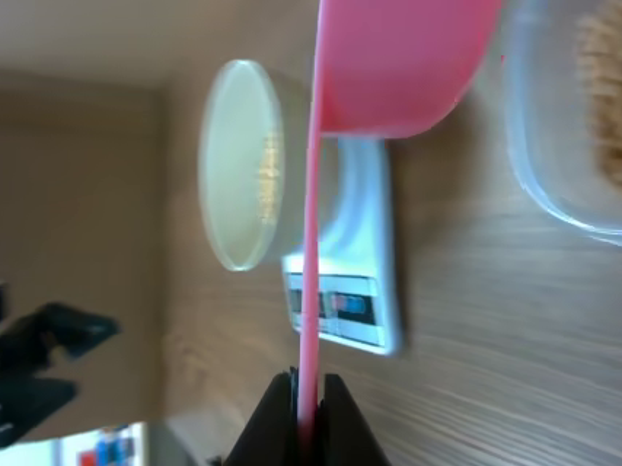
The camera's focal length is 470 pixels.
How far away does the spot at pixel (251,5) sit from the point where this was shot? A rough figure will do. Answer: Roughly 61 cm from the viewpoint.
Not the pixel distance, the real one: how far is the spot at pixel (482,457) from the spot at pixel (251,5)? A rough figure will do. Answer: About 57 cm, straight-line.
quick check: the spot at pixel (251,137) or the spot at pixel (401,210) closer to cam? Answer: That would be the spot at pixel (401,210).
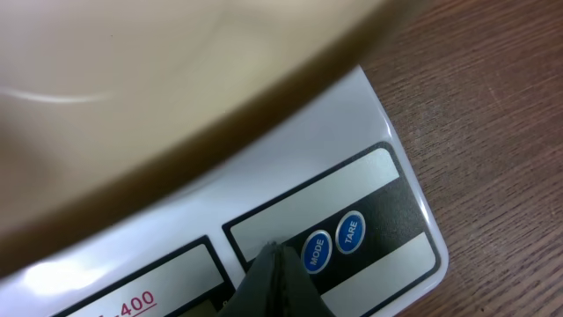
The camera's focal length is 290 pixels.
How far away does the blank display at (308,198) sit from the point where this was shot? A rough figure will do. Answer: Roughly 10 cm from the viewpoint.
Not the pixel distance, the real one: how far is the spot at pixel (353,225) from the blank display at (308,198)? A rough figure will do. Answer: About 2 cm, straight-line.
quick check: the spot at pixel (394,22) or the spot at pixel (239,255) closer to cam? Answer: That would be the spot at pixel (239,255).
